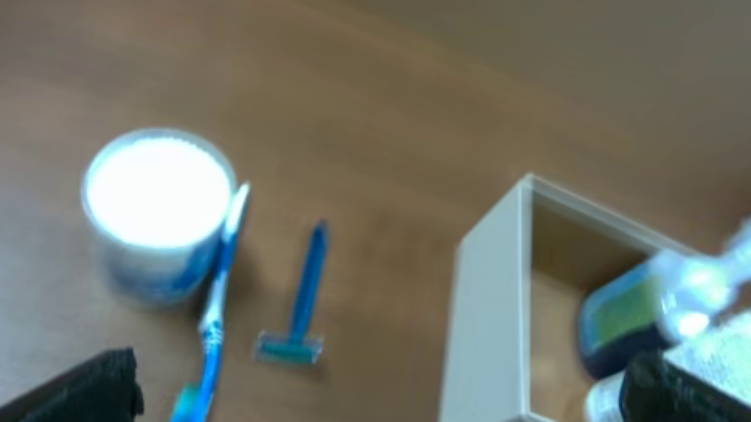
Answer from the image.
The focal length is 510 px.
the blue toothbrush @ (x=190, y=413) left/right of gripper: left
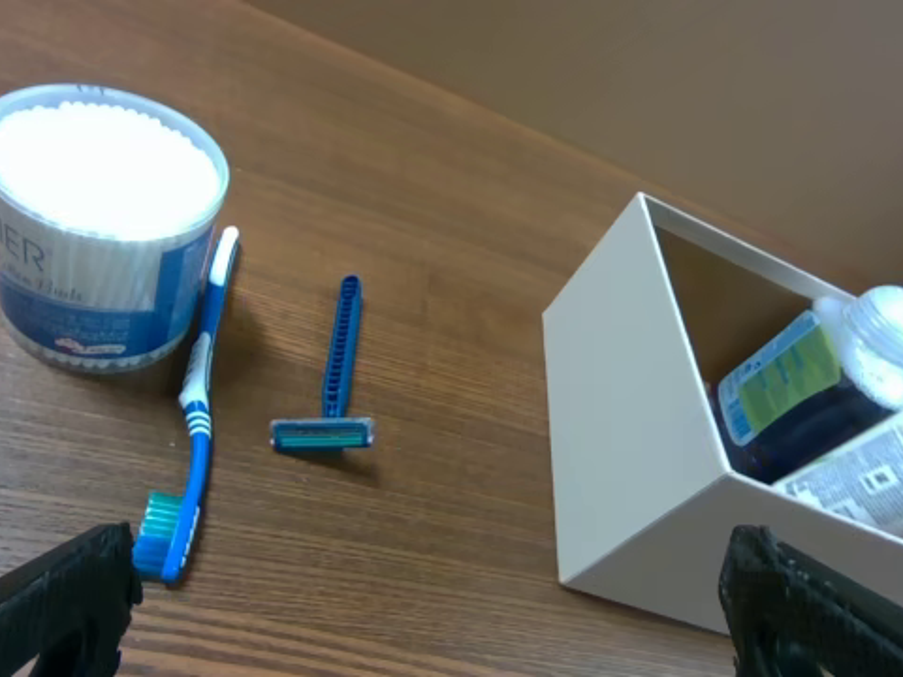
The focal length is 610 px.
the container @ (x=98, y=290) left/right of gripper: left
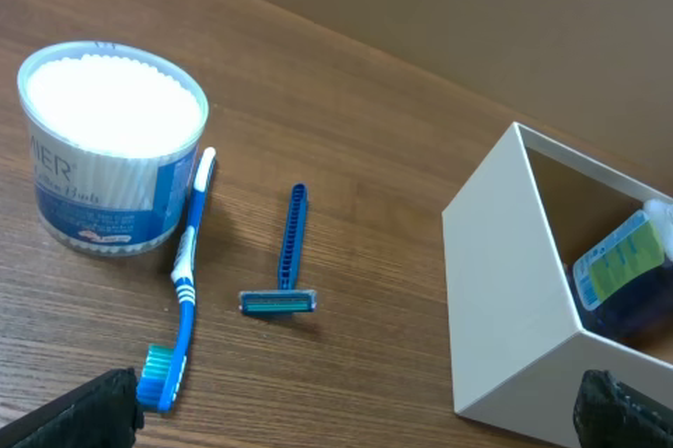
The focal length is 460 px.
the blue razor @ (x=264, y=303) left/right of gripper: left
